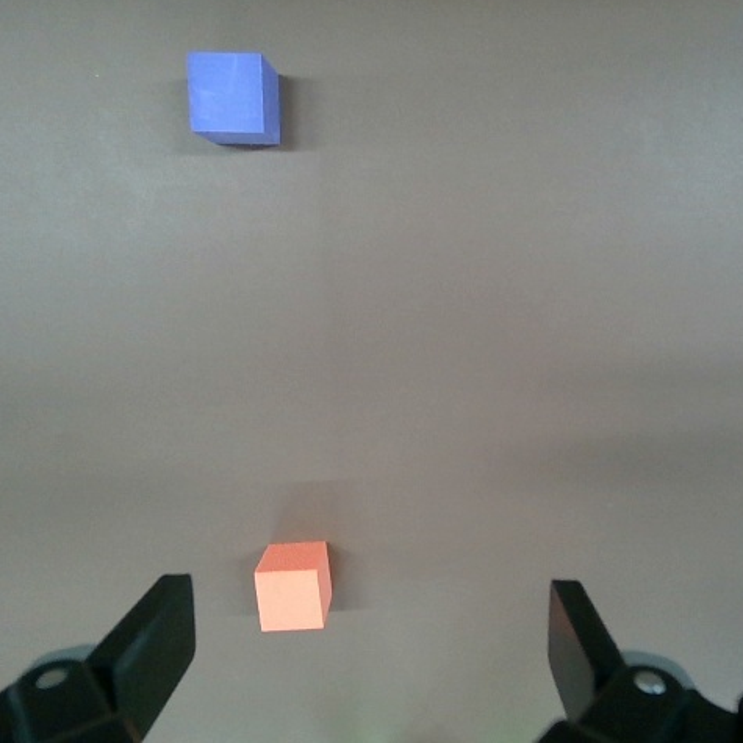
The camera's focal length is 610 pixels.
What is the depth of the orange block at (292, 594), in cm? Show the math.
True size: about 8.2 cm
Edge pixels: (290, 542), (294, 628)
Apparent size = sqrt((294 - 290)^2 + (628 - 542)^2) = 86 px
Distance = focal length * true size / apparent size = 610 * 8.2 / 86 = 58.2 cm
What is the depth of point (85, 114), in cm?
53.9
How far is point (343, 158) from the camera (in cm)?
54.9
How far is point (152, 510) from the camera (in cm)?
61.7
